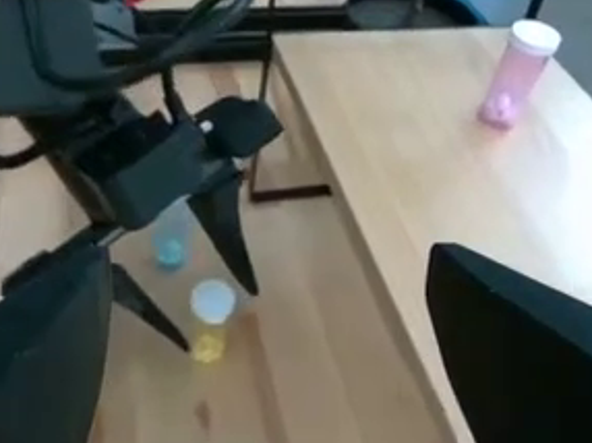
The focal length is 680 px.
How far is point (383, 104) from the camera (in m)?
0.413
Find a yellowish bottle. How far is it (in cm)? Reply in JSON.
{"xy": [214, 294], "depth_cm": 40.3}
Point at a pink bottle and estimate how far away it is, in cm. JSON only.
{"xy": [537, 40], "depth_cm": 36.7}
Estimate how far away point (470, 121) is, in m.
0.408
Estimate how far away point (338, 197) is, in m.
0.363
